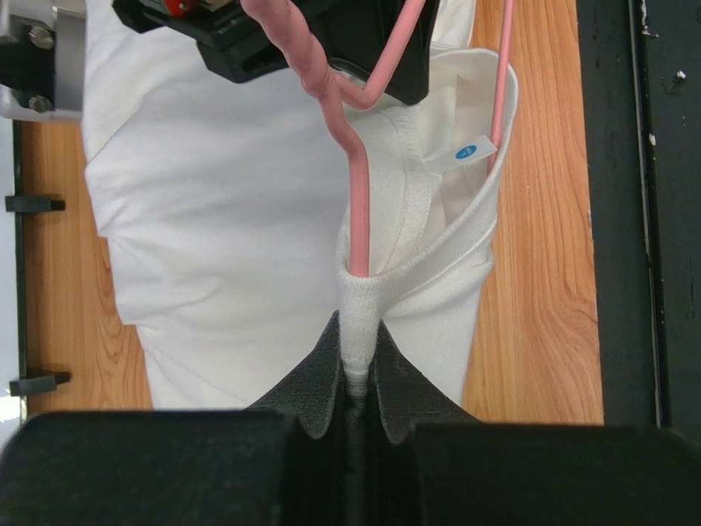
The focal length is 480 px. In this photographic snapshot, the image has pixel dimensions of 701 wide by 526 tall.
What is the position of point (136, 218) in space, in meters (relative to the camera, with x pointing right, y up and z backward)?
(-0.152, 0.031, -0.339)

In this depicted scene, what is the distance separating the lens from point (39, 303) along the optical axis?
16.21 inches

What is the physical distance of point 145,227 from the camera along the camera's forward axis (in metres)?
0.34

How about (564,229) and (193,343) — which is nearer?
(564,229)

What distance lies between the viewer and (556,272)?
314 mm

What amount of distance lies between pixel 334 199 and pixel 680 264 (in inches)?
9.10

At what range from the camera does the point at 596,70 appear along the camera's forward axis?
0.31 m

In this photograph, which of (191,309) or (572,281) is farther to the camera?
(191,309)

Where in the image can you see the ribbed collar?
(403, 208)

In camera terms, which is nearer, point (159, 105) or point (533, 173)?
point (533, 173)

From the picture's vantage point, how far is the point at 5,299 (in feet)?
1.24

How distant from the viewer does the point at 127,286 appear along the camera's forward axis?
34.2 centimetres

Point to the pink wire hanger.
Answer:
(360, 208)

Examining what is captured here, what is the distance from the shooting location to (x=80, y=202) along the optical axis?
0.40 meters

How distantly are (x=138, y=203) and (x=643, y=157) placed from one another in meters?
0.35

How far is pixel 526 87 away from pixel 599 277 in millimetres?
137

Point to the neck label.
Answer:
(466, 152)

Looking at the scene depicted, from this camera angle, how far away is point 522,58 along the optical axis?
0.32 m

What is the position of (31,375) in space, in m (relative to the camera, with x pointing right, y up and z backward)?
(-0.256, -0.091, -0.382)

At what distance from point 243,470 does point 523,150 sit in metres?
0.33
